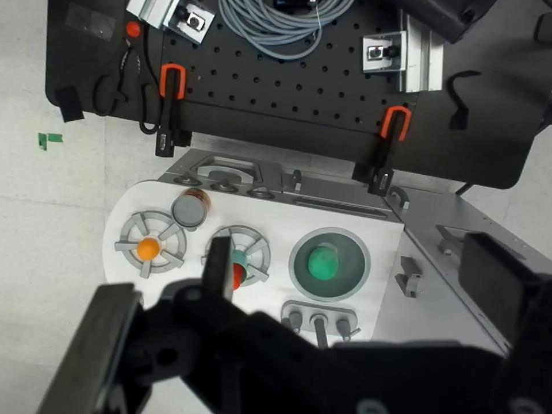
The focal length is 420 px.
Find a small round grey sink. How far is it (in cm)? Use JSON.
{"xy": [354, 269], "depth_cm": 84.9}
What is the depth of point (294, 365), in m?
0.08
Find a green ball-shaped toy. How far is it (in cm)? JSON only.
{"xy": [323, 264], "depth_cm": 84.7}
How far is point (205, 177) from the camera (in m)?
0.90
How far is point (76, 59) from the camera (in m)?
0.52
